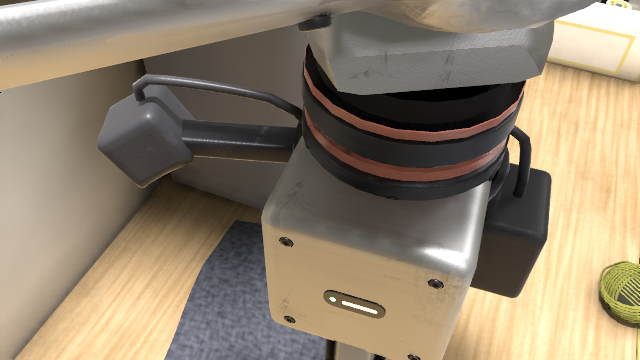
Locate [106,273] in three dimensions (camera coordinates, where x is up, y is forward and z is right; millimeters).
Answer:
(-75, 460, -172)

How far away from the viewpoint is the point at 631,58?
625 mm

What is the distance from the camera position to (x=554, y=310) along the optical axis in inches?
17.48

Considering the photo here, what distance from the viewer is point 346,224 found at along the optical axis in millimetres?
153

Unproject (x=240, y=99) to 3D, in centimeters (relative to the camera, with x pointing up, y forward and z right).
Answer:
(5.9, 42.1, -5.9)

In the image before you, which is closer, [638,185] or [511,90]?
[511,90]

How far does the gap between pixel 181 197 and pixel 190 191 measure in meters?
0.010

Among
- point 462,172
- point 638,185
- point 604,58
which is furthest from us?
point 604,58

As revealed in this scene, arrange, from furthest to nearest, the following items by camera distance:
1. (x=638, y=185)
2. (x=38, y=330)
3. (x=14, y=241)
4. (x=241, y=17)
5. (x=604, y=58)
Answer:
(x=604, y=58) → (x=638, y=185) → (x=38, y=330) → (x=14, y=241) → (x=241, y=17)

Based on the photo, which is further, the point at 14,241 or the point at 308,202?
the point at 14,241

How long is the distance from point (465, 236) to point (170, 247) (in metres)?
0.369

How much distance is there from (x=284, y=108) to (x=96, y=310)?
1.072ft

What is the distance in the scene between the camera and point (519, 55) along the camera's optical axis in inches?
5.56

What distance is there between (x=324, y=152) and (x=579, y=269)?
0.382 m

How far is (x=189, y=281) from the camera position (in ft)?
1.497

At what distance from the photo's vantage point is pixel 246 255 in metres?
0.472

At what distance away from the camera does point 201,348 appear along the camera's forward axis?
0.416m

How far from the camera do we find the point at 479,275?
19.5 centimetres

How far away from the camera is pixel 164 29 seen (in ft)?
0.205

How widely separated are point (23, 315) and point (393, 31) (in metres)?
0.380

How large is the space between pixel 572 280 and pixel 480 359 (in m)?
0.112

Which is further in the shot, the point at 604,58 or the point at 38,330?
the point at 604,58

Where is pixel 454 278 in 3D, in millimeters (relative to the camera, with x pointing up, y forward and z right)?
(-25, 147, 34)
